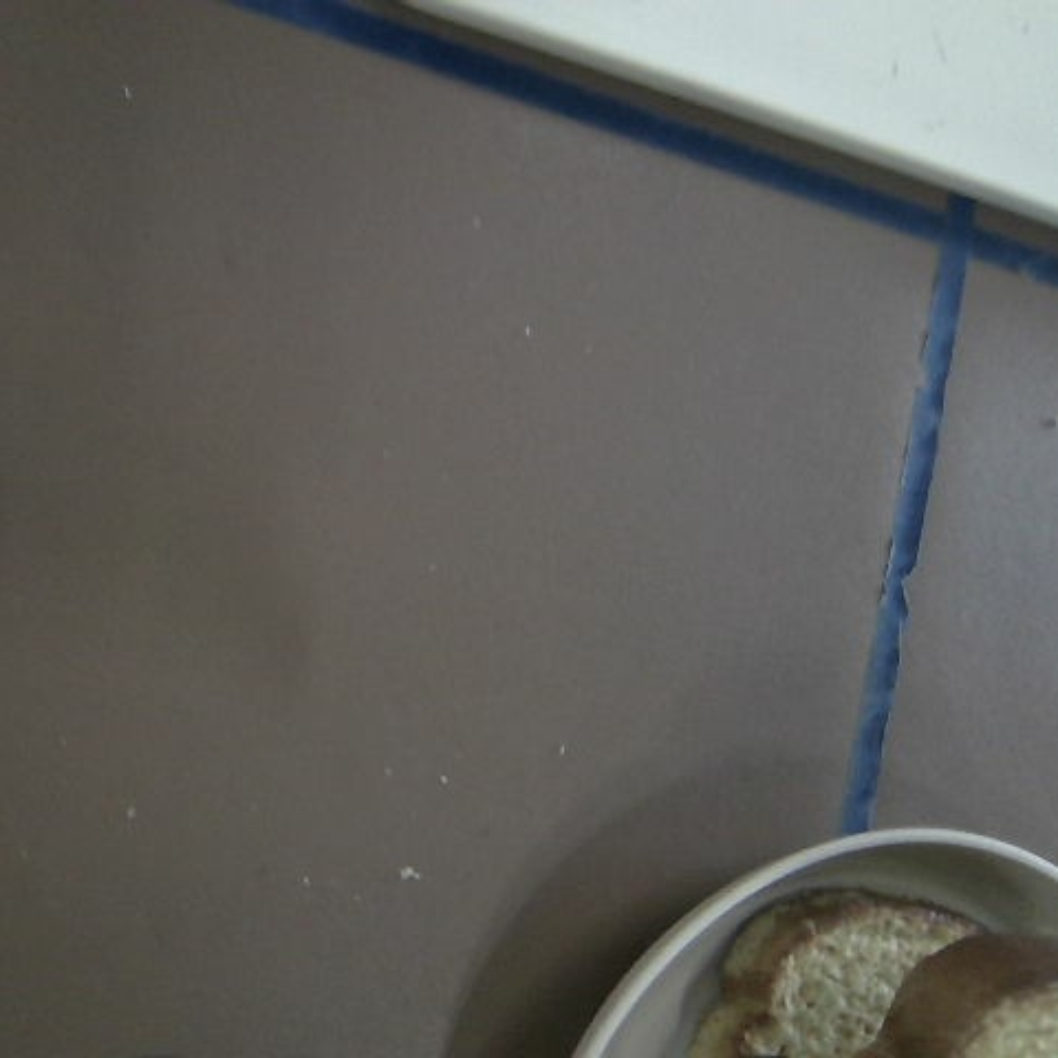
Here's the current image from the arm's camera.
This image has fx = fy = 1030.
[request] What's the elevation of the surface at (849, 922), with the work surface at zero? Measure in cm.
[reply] Approximately 2.7 cm.
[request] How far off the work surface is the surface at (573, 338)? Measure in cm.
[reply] Approximately 0.0 cm.
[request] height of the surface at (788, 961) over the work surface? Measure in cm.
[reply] Approximately 2.8 cm.
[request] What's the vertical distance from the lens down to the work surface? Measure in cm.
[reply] Approximately 24.4 cm.
